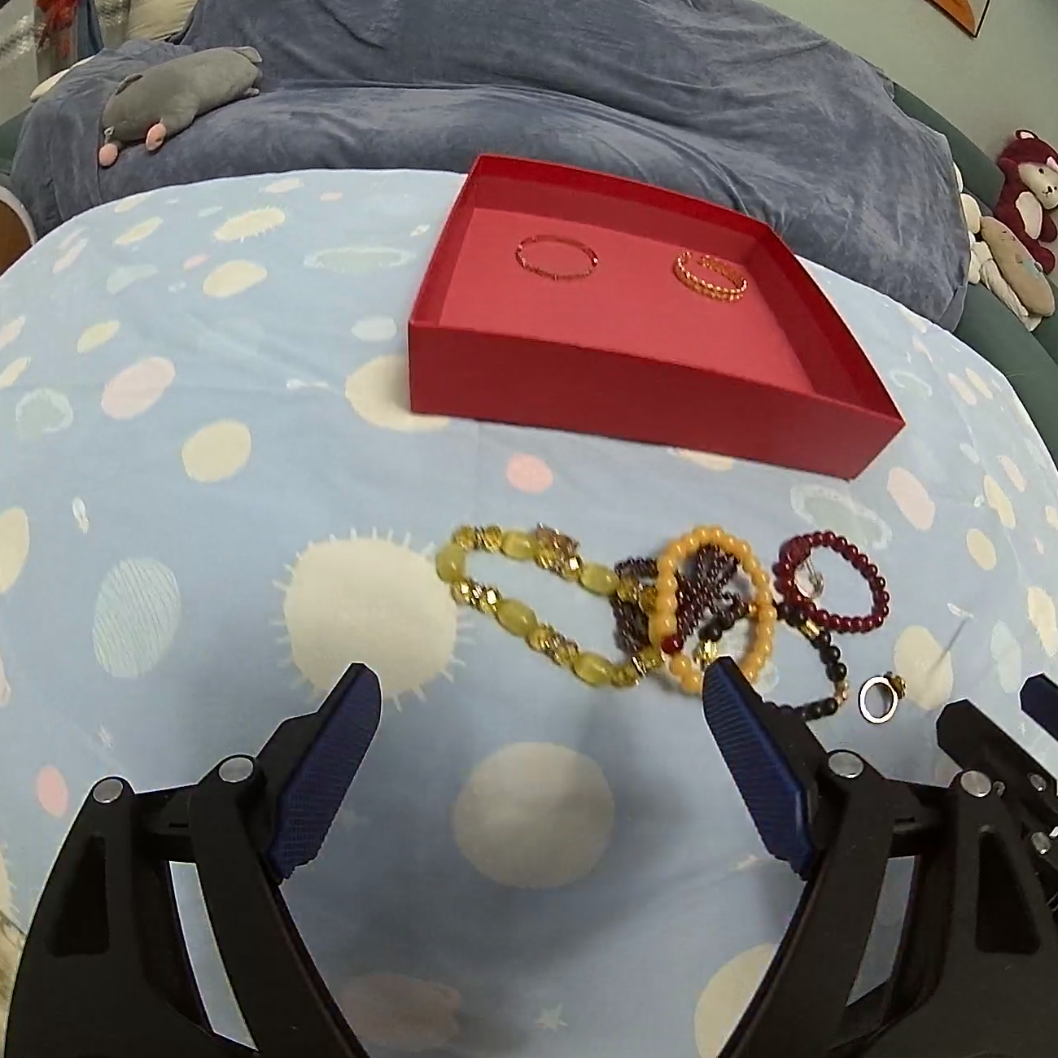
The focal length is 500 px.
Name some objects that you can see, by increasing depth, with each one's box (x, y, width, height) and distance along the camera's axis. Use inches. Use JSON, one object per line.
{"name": "gold bracelet", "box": [649, 526, 128, 168], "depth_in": 7.2}
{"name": "dark brown bead bracelet", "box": [610, 544, 139, 109], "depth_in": 7.2}
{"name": "gold bracelet", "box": [435, 525, 228, 164], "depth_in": 7.3}
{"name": "dark red bead bracelet", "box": [773, 531, 117, 102], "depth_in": 8.1}
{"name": "red box", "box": [408, 155, 495, 324], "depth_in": 11.1}
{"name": "gold bracelet", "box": [673, 251, 76, 51], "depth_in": 13.2}

